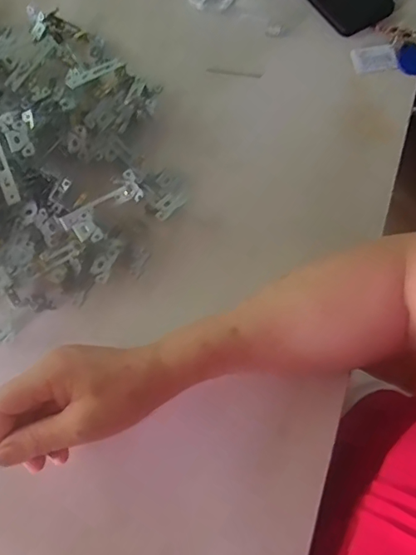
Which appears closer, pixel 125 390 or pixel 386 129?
pixel 125 390

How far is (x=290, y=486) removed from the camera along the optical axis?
1.375 feet

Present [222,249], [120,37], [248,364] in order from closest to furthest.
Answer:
[248,364]
[222,249]
[120,37]

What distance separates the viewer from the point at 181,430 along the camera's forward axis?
446mm

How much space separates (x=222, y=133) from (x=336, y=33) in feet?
0.66

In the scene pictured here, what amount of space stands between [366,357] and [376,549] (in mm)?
156

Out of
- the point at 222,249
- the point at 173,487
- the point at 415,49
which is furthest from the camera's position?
the point at 415,49

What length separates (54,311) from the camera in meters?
0.46

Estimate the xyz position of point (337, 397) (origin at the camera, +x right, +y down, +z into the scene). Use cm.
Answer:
(11.2, 10.4, 42.1)

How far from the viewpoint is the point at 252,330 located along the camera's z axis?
1.255ft

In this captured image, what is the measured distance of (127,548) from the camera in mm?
407

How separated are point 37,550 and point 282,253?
33.5 centimetres

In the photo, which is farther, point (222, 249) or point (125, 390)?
point (222, 249)

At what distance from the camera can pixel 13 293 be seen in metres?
0.47

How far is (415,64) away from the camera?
21.95 inches

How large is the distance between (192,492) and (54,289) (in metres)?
0.22

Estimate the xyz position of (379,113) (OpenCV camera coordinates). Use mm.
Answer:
(186, -177, 520)

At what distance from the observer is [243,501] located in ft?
1.38

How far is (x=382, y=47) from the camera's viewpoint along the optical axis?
0.56 metres

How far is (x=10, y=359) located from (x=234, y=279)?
0.23 m

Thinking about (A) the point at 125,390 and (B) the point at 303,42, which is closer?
(A) the point at 125,390

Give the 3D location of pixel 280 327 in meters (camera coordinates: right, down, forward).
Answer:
(0.056, 0.039, 0.380)

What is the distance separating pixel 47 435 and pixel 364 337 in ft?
0.81
